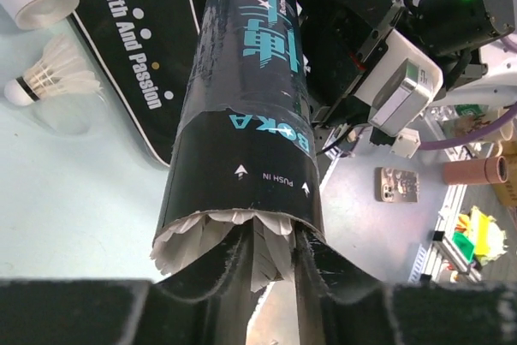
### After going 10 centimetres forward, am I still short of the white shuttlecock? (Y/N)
Y

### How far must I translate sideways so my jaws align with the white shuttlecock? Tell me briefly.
Estimate: 21.7 centimetres to the left.

